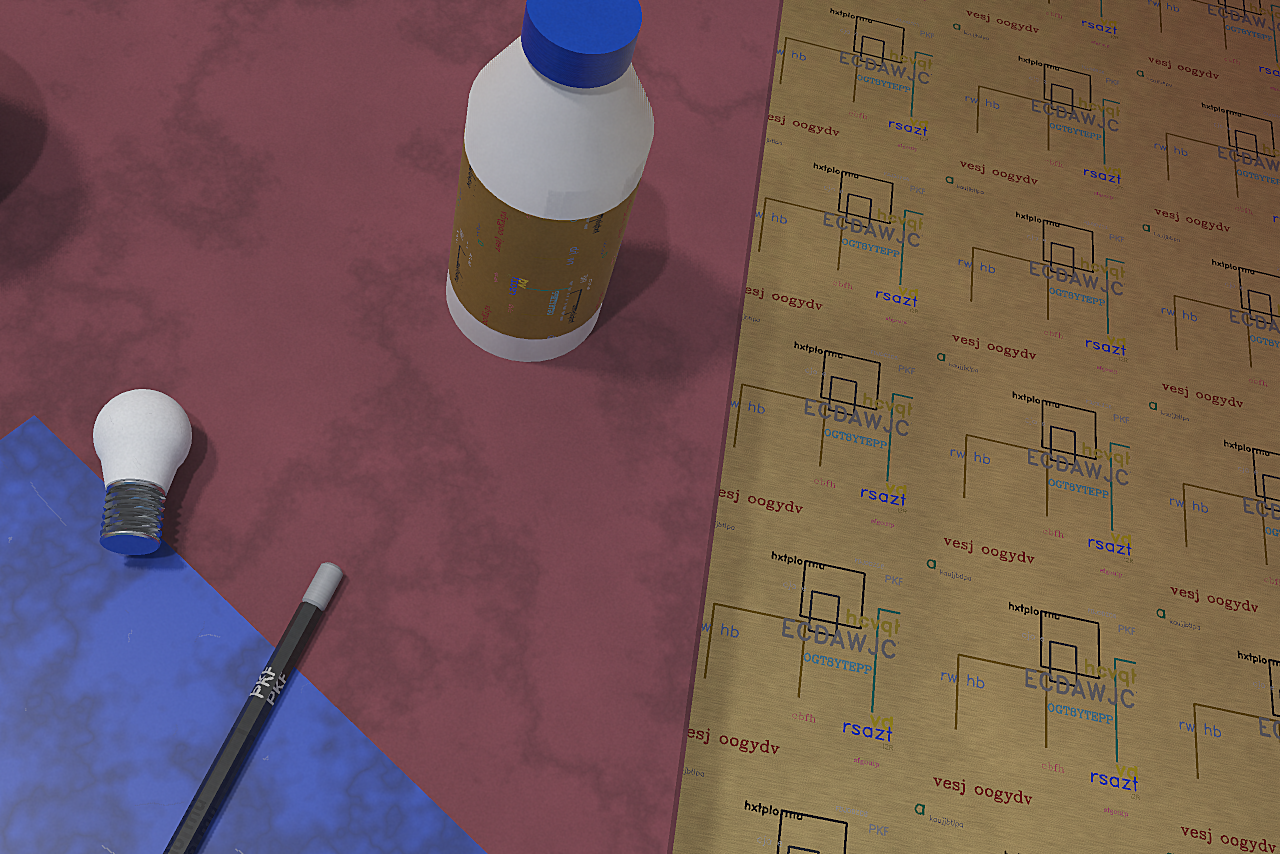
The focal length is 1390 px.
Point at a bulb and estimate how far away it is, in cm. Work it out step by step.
Pixel: (138, 466)
Endpoints: (142, 389), (142, 554)
Size in the image = 554 - 389 = 165 px
Real size ≈ 4.8 cm
Distance from the camera = focal length × real size / size in the image = 1390 × 4.8 / 165 = 40.4 cm
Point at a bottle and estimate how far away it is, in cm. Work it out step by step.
Pixel: (548, 178)
Endpoints: (460, 166), (637, 187)
Size in the image = √((637 - 460)² + (187 - 166)²) = 178 px
Real size ≈ 5.1 cm
Distance from the camera = focal length × real size / size in the image = 1390 × 5.1 / 178 = 39.8 cm
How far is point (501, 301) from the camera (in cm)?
43.4
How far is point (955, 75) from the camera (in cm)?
160.8
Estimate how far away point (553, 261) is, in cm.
41.1
